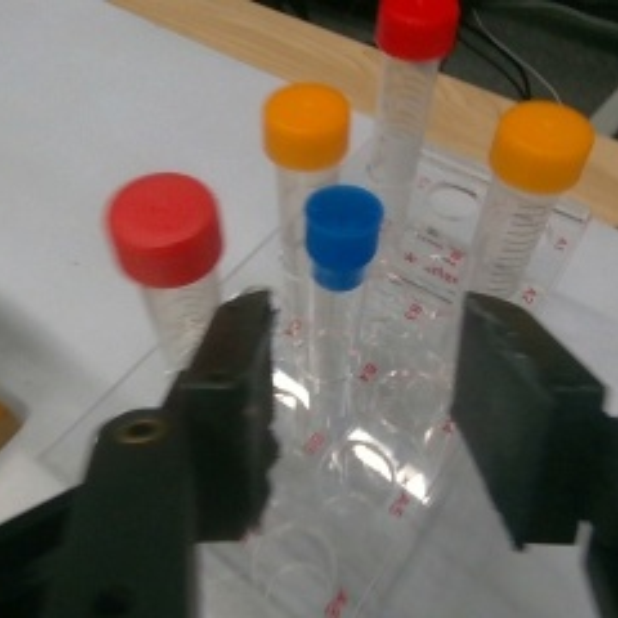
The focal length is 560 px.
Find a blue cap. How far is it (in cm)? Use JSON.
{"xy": [343, 212], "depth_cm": 11.3}
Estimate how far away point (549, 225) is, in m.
0.174
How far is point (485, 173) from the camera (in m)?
0.193
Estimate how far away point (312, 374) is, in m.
0.146
